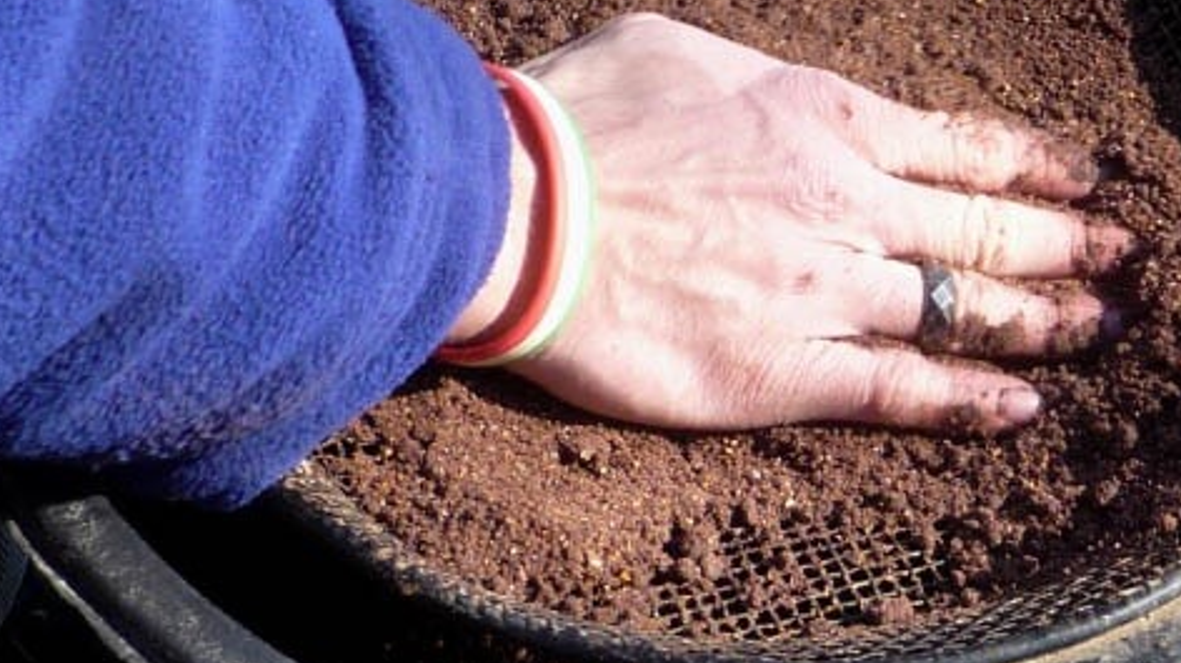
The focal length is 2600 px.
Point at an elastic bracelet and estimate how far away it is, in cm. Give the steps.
Location: (546, 233)
Endpoints: (524, 356), (559, 101)
Apparent size = √((559 − 524)² + (356 − 101)²) = 257 px
Physical size ≈ 6.5 cm
Distance from the camera = focal length × physical size / apparent size = 2600 × 6.5 / 257 = 65.8 cm
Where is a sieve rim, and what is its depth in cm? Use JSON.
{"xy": [947, 631], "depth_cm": 61.9}
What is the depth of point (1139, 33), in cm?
79.1
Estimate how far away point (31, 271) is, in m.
0.53
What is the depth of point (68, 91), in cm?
53.2
